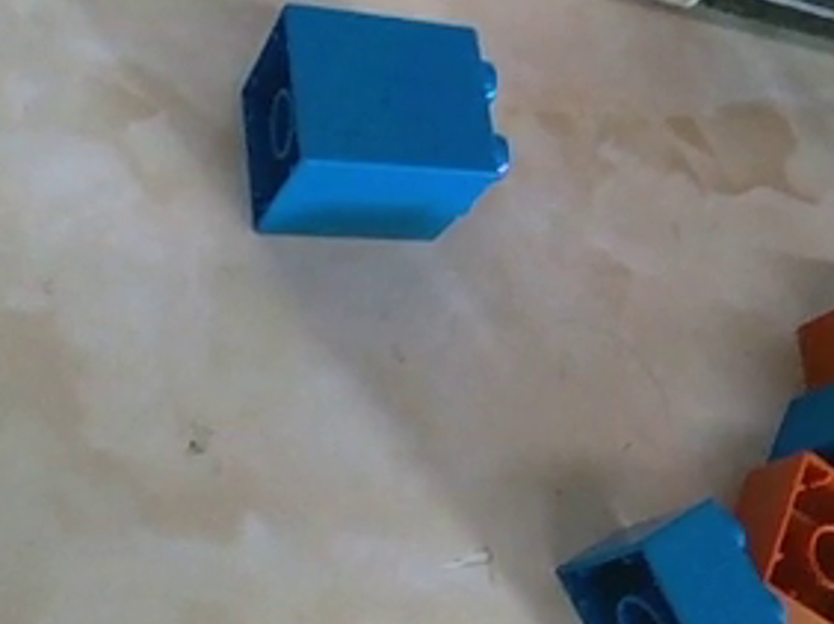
Input: In Hebrew reading order, which of the blue brick near 669,598 or the blue lego near 374,143 would be read first?
Output: the blue brick
Input: If the gripper drifted off the blue lego near 374,143 and ended up over the blue brick near 669,598, which way did it drift, right or left?
Output: right
Input: If this photo were turned upside down, which would then appear lower in it: the blue lego near 374,143 or the blue brick near 669,598?
Output: the blue lego
